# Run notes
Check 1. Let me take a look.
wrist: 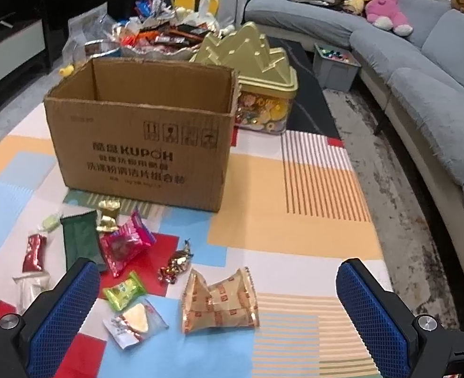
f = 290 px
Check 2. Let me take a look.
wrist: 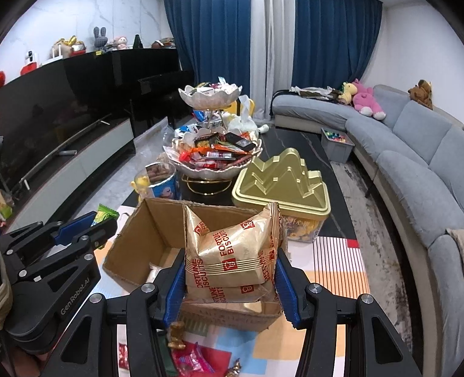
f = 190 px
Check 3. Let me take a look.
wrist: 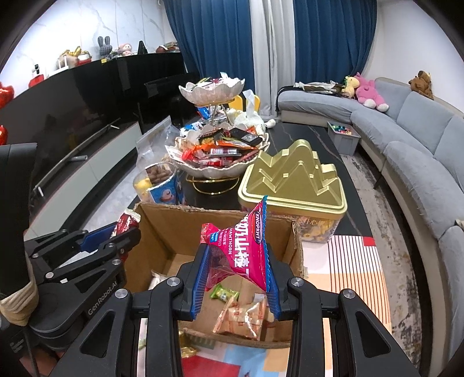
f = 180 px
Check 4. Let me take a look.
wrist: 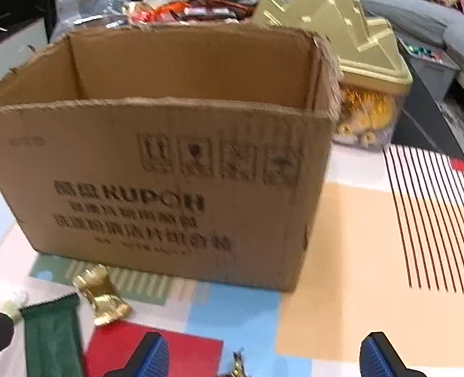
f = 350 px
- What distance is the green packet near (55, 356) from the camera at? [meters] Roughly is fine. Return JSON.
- {"estimate_m": 0.20}
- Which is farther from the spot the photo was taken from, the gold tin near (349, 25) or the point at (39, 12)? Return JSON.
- {"estimate": "point at (39, 12)"}
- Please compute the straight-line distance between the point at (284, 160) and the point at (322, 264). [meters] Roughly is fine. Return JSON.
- {"estimate_m": 0.14}
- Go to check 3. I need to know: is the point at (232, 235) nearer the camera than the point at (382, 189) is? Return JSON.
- {"estimate": true}
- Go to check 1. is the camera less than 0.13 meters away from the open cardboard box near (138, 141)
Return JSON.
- {"estimate": false}
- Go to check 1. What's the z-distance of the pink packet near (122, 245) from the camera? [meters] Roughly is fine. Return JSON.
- {"estimate_m": 0.31}
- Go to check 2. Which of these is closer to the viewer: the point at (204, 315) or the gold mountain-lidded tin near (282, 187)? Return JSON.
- {"estimate": "point at (204, 315)"}
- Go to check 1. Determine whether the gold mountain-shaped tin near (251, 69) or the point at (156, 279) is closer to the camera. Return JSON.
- {"estimate": "point at (156, 279)"}
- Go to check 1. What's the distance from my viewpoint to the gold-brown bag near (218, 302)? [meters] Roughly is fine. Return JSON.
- {"estimate_m": 0.27}
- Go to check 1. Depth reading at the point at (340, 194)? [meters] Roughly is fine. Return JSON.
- {"estimate_m": 0.46}
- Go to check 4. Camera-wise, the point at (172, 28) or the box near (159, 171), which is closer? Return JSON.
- {"estimate": "box near (159, 171)"}
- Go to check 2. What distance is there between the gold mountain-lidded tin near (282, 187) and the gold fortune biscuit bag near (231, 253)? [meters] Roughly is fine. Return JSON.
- {"estimate_m": 0.28}
